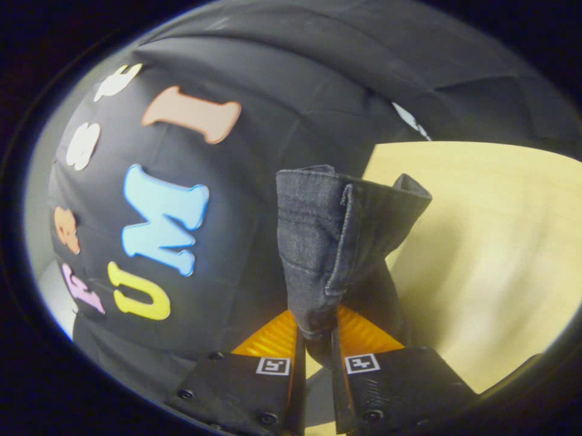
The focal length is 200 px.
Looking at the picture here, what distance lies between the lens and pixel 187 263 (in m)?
0.526

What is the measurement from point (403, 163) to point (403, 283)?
0.308 meters

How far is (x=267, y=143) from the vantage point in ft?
1.674

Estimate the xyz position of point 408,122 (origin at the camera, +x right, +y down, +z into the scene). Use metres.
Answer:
(0.441, -0.431, 0.566)

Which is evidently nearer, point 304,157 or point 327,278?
point 327,278

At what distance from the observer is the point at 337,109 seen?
524 millimetres

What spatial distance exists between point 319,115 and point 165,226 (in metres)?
0.589

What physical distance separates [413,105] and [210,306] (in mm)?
1069

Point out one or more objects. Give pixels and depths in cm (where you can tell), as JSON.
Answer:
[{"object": "table", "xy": [502, 242]}, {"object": "jeans", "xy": [328, 242], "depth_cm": 7.0}]

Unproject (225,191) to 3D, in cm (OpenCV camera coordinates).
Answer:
(-17.9, -8.2, 49.9)

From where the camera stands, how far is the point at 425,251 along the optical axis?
0.893 ft

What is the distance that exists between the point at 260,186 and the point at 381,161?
33.9 centimetres

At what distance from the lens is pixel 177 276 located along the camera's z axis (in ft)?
1.736

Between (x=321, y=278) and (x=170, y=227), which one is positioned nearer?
(x=321, y=278)

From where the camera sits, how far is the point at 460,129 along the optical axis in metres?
0.436

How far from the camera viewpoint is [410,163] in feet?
1.206

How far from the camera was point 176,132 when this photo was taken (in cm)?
42.1
